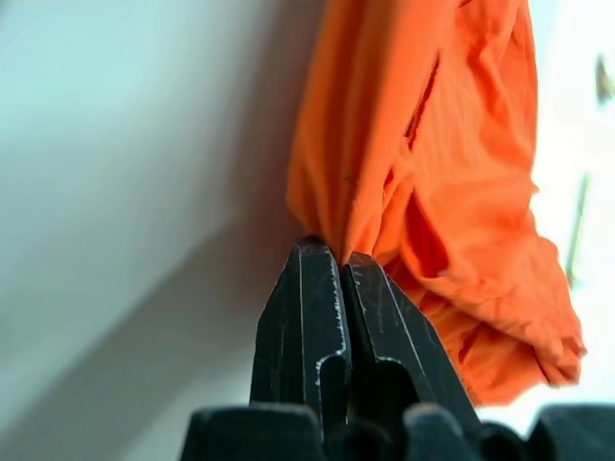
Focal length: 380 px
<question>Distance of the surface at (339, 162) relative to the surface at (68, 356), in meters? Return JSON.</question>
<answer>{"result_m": 0.080}</answer>
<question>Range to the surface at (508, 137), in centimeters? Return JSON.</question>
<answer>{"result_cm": 18.8}</answer>
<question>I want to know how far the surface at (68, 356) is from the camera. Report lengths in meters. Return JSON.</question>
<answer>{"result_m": 0.091}</answer>
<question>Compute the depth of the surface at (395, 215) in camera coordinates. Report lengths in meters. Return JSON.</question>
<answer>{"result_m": 0.112}</answer>
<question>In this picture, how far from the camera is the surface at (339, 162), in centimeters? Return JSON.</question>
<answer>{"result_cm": 8.4}</answer>
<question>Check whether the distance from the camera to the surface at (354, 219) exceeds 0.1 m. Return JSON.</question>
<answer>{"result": false}</answer>
